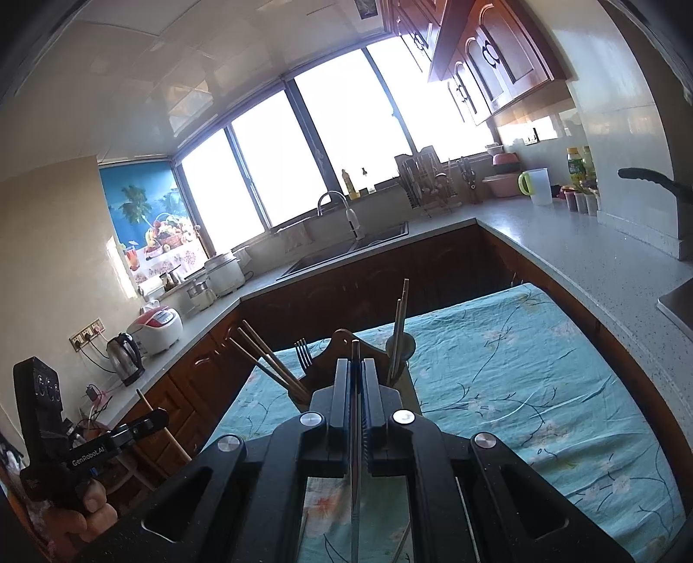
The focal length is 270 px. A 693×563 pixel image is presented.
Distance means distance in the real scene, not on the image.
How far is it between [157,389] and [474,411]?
1.17 m

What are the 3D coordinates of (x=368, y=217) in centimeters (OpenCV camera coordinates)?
(10.9, -53.2, 172.1)

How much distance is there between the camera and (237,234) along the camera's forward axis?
7.201ft

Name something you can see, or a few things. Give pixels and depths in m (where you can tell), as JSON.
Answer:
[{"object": "thin metal chopstick", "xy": [355, 433]}, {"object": "fork", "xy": [303, 353], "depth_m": 0.366}]

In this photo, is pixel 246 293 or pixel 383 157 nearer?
pixel 246 293

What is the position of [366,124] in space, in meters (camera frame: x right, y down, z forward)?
(0.107, -1.261, 1.661)

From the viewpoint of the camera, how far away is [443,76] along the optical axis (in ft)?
3.94

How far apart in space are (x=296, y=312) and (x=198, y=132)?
1946 mm

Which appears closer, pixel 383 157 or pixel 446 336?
pixel 446 336

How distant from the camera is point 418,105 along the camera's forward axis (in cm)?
152.8

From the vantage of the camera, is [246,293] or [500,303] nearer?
[500,303]

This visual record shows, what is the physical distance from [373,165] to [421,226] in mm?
746

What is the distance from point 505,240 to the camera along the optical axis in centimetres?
77.8

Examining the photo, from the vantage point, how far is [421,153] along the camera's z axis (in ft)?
4.69

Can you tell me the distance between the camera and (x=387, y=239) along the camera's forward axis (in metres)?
1.33

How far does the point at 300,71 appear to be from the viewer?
1.50m

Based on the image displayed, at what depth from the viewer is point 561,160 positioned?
0.86m

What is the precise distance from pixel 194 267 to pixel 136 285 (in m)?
0.72
